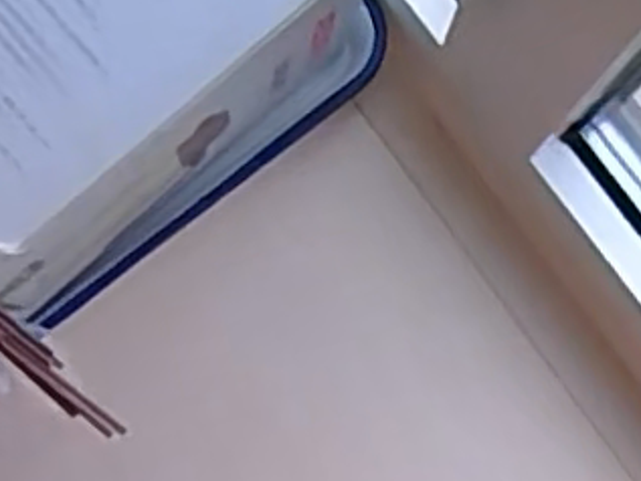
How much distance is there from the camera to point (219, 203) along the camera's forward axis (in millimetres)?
602

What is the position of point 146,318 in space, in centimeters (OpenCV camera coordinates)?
(-8.8, 3.9, 60.4)

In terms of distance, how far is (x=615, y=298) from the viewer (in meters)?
0.673

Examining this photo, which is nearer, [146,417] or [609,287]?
[146,417]

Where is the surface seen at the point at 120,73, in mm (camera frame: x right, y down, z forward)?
(-80, -66, 469)

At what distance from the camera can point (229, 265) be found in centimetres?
60.9

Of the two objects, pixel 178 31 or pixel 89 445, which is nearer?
pixel 178 31

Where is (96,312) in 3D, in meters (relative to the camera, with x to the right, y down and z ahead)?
(-0.112, 0.036, 0.597)

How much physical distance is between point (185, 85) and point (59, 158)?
5.7 centimetres

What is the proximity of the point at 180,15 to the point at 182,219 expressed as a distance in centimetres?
15.0

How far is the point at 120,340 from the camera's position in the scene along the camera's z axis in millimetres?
604

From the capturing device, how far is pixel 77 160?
46.4 cm

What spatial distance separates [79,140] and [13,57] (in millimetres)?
44

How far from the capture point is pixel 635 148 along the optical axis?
0.600 metres

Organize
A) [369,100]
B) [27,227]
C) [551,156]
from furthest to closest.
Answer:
1. [369,100]
2. [551,156]
3. [27,227]

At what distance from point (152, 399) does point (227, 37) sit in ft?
0.728

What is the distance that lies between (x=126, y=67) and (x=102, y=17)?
0.024 m

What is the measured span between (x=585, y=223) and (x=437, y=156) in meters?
0.103

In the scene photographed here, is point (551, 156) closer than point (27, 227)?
No

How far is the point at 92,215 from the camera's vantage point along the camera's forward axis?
0.499 m

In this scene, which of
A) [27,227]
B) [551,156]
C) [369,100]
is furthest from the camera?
[369,100]

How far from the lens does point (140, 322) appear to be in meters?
0.604

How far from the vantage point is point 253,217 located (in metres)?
0.611
